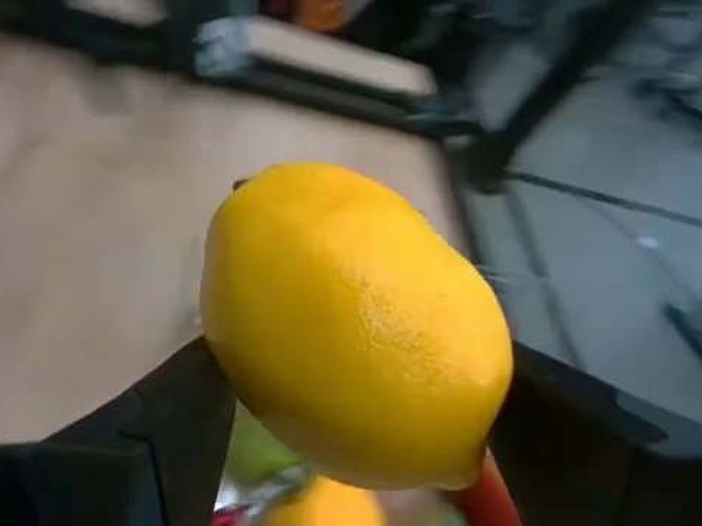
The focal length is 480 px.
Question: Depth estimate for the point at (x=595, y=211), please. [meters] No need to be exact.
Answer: About 2.6 m from the camera.

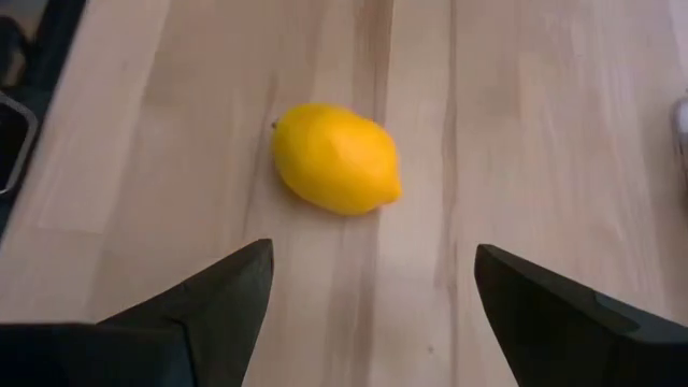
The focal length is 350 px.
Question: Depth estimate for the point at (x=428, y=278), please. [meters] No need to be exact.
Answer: About 0.2 m from the camera.

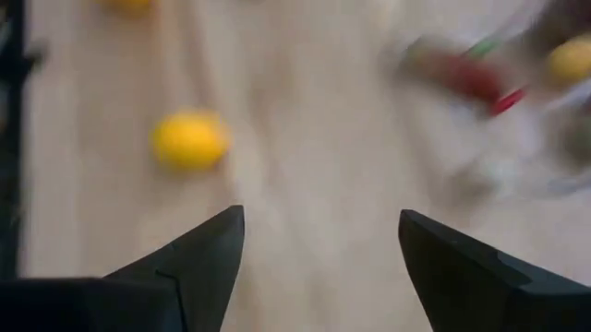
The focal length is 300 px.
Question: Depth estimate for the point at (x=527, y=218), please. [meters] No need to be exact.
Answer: About 0.3 m from the camera.

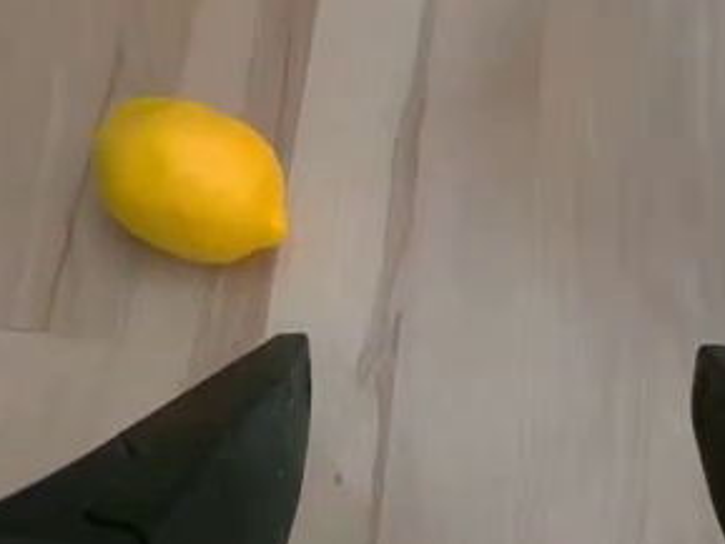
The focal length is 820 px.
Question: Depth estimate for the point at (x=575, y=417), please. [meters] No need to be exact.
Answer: About 0.3 m from the camera.

